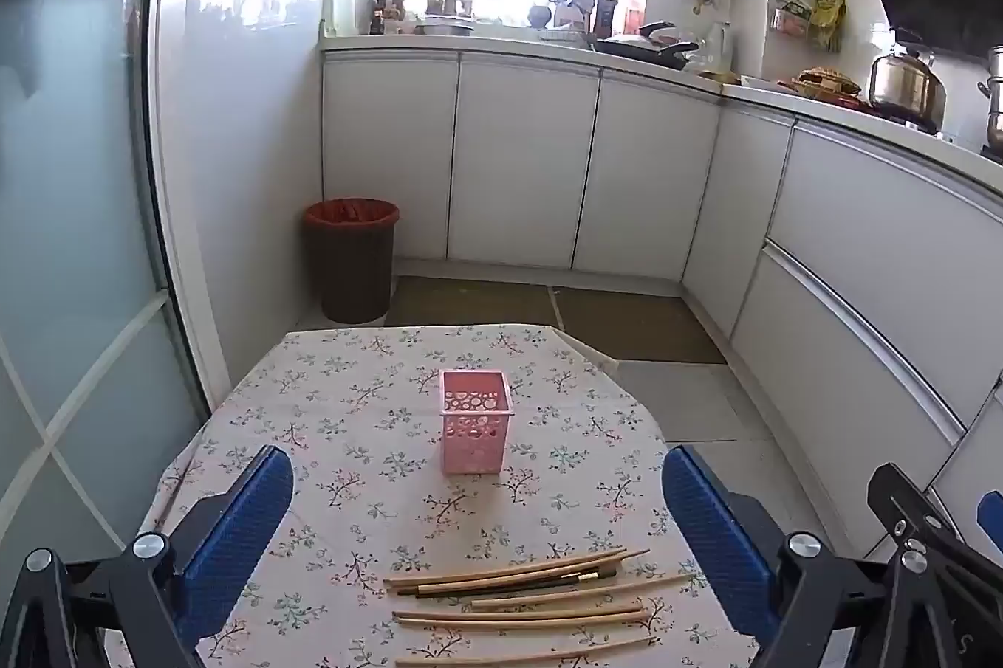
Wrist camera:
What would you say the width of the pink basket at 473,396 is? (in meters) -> 0.068 meters
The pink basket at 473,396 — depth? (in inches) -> 21.2 inches
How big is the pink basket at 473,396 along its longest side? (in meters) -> 0.122 meters
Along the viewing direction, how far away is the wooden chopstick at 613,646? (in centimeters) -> 33.4 centimeters
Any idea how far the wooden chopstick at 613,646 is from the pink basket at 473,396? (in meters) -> 0.324 meters
